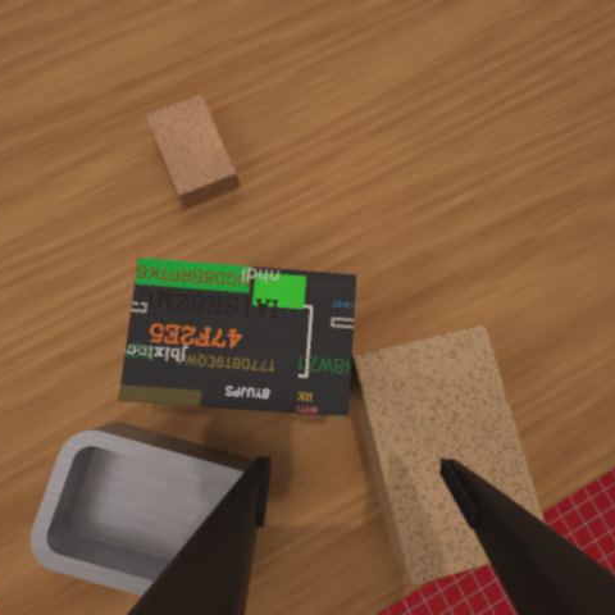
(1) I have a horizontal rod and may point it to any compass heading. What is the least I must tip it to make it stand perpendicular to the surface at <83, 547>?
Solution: 0°
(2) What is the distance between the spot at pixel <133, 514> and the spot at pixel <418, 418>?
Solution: 16.6 cm
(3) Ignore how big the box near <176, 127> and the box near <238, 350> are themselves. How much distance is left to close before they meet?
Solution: 5.2 cm
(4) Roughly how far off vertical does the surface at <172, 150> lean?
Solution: 90°
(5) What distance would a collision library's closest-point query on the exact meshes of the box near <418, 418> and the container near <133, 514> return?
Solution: 6.3 cm
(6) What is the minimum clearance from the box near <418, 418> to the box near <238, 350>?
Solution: 0.4 cm
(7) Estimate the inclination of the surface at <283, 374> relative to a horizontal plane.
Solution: 0°
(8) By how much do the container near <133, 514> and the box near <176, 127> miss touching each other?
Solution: 13.8 cm
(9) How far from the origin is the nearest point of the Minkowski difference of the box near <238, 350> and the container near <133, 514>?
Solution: 2.5 cm
